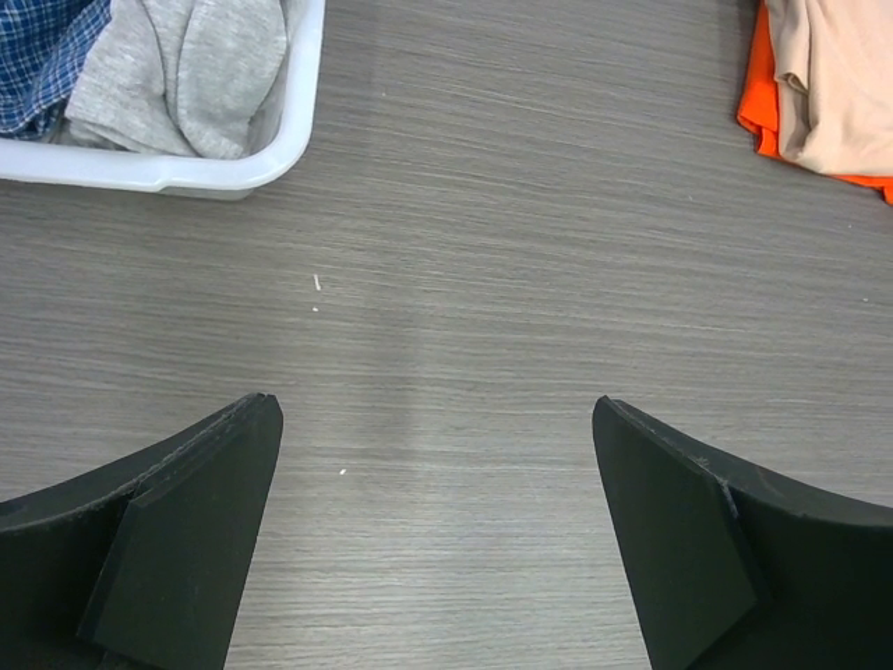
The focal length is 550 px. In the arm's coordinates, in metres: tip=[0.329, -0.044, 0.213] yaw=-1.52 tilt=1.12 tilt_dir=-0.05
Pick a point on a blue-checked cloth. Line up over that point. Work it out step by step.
Blue-checked cloth: pixel (48, 35)
Spot straight below the gripper: (369, 441)
Gap right in the picture ≈ -0.161 m
Gap up in the picture ≈ 0.175 m
Picture right, in the arm's axes = (cos(yaw), sin(yaw)) = (cos(-1.52), sin(-1.52)) = (0.051, -0.999)
Picture up, in the arm's axes = (-sin(yaw), cos(yaw)) = (0.999, 0.051)
Move = gap right × picture right + gap up × picture up = -0.161 × (0.051, -0.999) + 0.175 × (0.999, 0.051) = (0.167, 0.170) m
New position = tip + move = (0.329, -0.044) + (0.167, 0.170) = (0.496, 0.126) m
Length of the move = √(0.167² + 0.170²) = 0.238 m
Lined up before the move (within 0.02 m)? 0.238 ≥ 0.02, so no
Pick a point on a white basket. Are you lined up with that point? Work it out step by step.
White basket: pixel (281, 126)
Spot straight below the gripper: (369, 441)
Gap right in the picture ≈ -0.055 m
Gap up in the picture ≈ 0.138 m
Picture right, in the arm's axes = (cos(yaw), sin(yaw)) = (cos(-1.52), sin(-1.52)) = (0.051, -0.999)
Picture up, in the arm's axes = (-sin(yaw), cos(yaw)) = (0.999, 0.051)
Move = gap right × picture right + gap up × picture up = -0.055 × (0.051, -0.999) + 0.138 × (0.999, 0.051) = (0.135, 0.062) m
New position = tip + move = (0.329, -0.044) + (0.135, 0.062) = (0.464, 0.018) m
Length of the move = √(0.135² + 0.062²) = 0.149 m
Lined up (within 0.02 m)? 0.149 ≥ 0.02, so no
